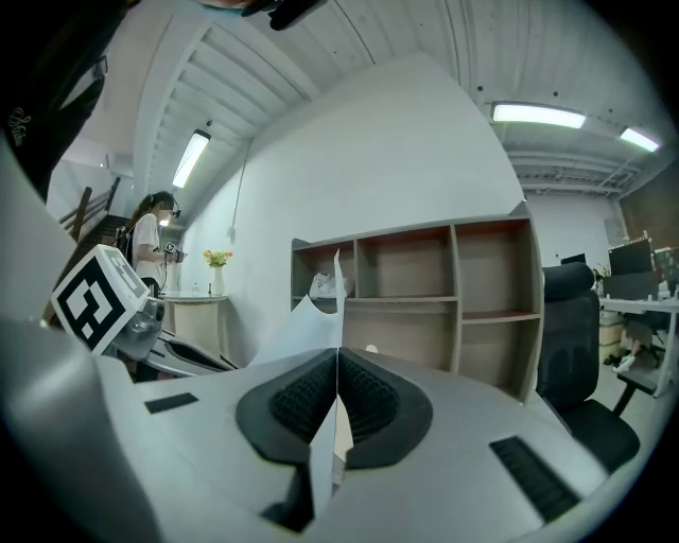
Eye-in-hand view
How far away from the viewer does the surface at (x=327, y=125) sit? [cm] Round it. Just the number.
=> 86
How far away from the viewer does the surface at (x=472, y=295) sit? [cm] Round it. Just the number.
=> 45
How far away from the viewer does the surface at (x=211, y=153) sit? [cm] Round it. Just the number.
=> 154
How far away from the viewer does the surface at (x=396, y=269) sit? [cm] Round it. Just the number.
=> 60
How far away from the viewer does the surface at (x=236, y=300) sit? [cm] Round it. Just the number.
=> 121
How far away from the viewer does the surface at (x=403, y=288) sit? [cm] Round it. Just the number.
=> 58
